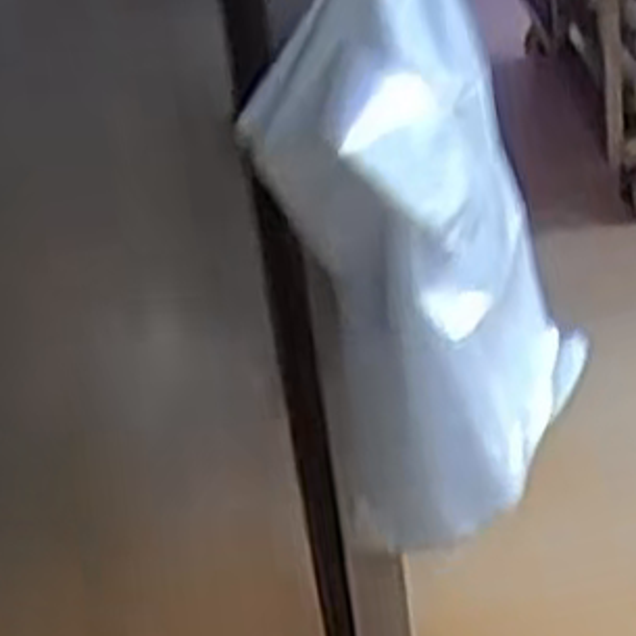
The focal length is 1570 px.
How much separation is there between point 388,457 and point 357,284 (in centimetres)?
14.8

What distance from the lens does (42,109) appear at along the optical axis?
1038mm

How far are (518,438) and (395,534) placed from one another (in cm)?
18.3

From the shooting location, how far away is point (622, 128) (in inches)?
91.09

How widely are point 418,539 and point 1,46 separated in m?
0.44

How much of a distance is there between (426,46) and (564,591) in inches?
42.01

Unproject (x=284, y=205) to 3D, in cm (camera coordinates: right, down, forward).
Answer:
(-1.9, -6.6, 93.2)

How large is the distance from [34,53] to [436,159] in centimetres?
29.2

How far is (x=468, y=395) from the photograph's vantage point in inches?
41.10

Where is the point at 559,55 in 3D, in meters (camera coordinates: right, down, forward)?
(0.421, -0.457, 2.730)

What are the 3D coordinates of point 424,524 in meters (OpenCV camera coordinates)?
(0.075, 0.147, 1.107)

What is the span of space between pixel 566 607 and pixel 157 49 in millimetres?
991

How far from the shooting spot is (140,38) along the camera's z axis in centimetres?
100.9

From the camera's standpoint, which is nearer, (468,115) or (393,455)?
(468,115)

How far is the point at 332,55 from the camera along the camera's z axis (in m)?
0.86

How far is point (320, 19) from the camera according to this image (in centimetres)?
84.3

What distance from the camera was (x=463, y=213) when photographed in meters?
0.84

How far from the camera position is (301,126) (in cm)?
88.1

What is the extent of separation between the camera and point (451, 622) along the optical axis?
1661 millimetres
